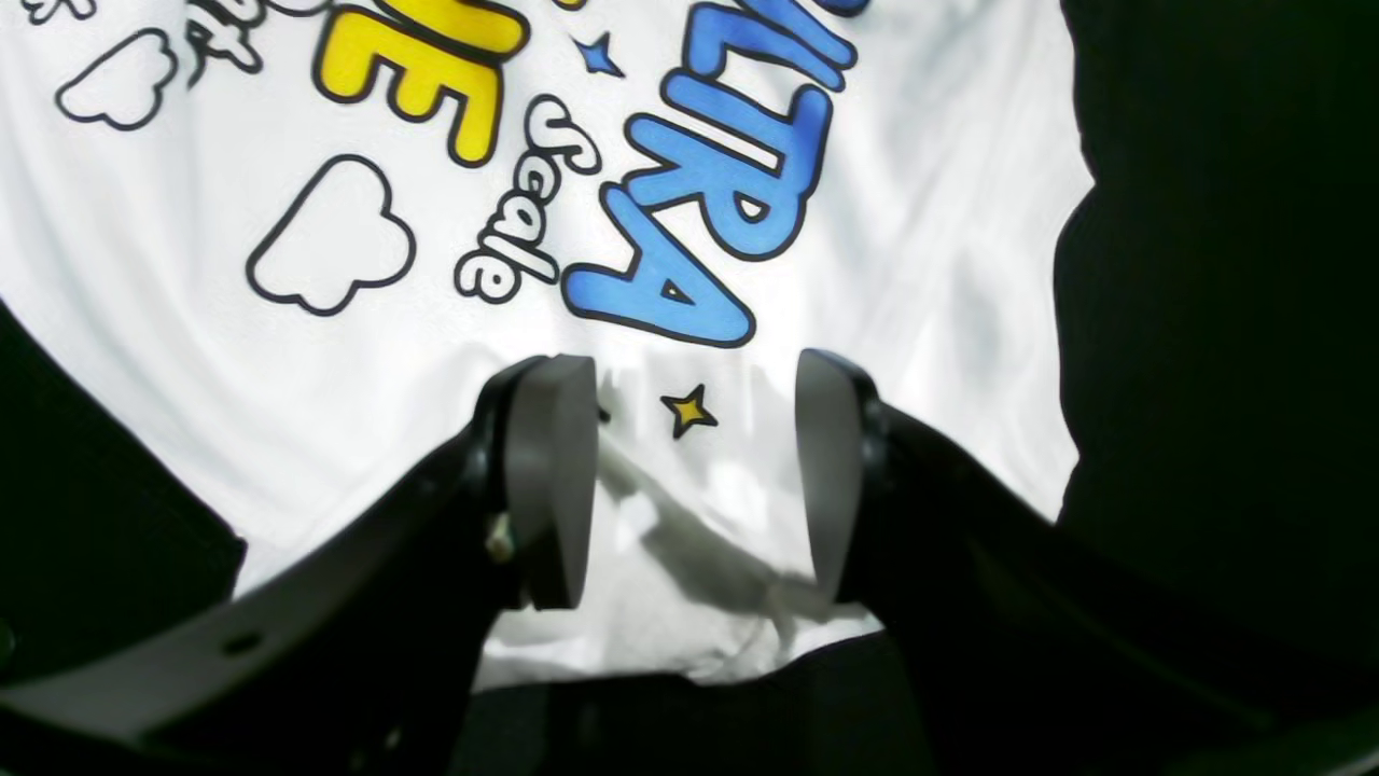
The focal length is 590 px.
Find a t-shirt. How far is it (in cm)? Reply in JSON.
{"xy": [351, 201], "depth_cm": 21.3}
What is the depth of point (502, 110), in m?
0.229
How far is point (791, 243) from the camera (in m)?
0.248
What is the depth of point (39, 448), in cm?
18.3
